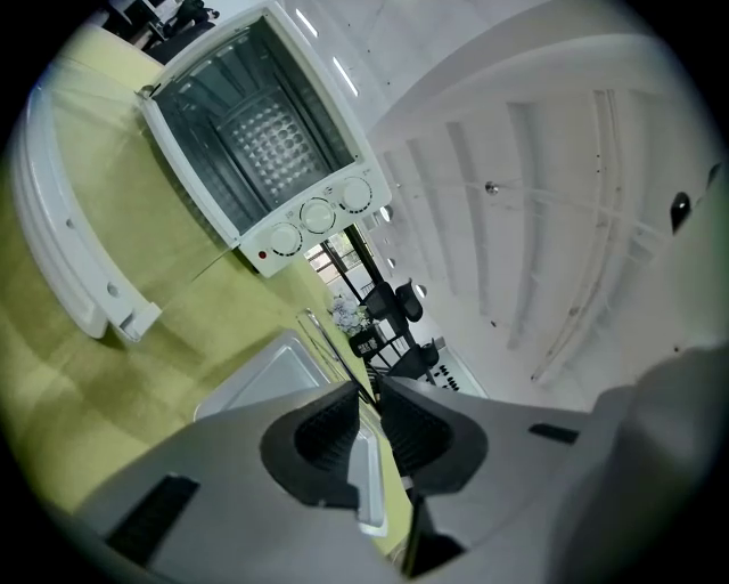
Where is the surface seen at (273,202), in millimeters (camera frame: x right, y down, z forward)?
(-252, -251, 402)

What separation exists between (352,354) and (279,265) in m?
0.405

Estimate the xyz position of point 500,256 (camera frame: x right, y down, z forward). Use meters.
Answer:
(2.803, -0.812, 3.036)

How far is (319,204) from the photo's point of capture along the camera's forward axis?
228mm

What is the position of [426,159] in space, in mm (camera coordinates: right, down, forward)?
(1340, -3044, 3162)

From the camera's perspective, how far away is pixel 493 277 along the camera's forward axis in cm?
355.9

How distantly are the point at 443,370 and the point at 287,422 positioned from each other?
22.623ft

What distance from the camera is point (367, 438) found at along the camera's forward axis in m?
0.296

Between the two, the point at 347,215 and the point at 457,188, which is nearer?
the point at 347,215

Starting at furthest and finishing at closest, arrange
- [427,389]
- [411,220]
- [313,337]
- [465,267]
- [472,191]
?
[411,220] > [465,267] > [472,191] > [313,337] > [427,389]

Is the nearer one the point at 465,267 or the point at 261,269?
the point at 261,269

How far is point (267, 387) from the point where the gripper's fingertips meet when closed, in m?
0.158

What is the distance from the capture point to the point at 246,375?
144mm

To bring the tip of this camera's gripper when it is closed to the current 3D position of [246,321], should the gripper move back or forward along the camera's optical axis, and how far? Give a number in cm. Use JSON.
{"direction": "forward", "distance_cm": 9.7}

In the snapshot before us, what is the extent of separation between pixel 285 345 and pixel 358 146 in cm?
31.1

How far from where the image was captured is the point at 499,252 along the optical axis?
9.901 ft

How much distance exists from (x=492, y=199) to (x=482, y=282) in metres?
2.227

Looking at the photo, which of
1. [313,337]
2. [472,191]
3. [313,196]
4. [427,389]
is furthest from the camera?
[472,191]

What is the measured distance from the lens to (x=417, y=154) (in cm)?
327.5

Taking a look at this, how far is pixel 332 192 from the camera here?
0.734ft

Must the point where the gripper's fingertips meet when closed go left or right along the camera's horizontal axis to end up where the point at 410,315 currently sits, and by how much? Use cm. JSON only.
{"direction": "right", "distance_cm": 30.6}

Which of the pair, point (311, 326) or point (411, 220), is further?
point (411, 220)

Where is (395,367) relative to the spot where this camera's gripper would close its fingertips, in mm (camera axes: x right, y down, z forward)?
(229, 542, 1221)

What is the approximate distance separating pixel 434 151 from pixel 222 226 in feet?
13.908

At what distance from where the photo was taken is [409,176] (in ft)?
13.233

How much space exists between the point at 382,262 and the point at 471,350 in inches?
187.09

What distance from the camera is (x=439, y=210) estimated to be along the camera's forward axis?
3.978 metres
